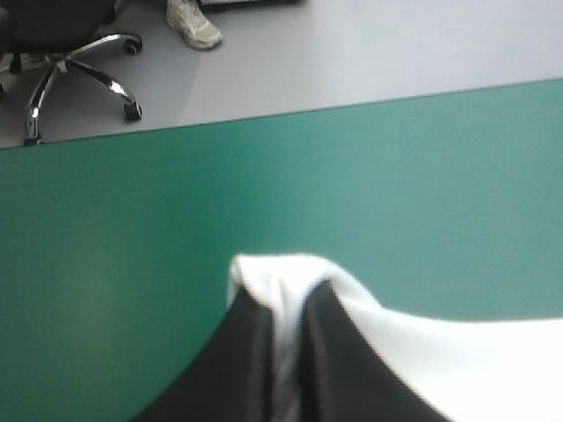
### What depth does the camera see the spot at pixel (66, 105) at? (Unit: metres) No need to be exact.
about 1.90 metres

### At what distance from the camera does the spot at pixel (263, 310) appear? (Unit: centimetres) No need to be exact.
about 10 centimetres

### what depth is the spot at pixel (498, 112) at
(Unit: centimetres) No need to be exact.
about 53 centimetres

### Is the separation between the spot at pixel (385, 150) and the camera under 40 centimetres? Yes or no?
no

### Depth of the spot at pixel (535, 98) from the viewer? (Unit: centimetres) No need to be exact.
about 53 centimetres

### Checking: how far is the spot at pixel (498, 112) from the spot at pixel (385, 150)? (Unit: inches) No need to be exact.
about 5 inches

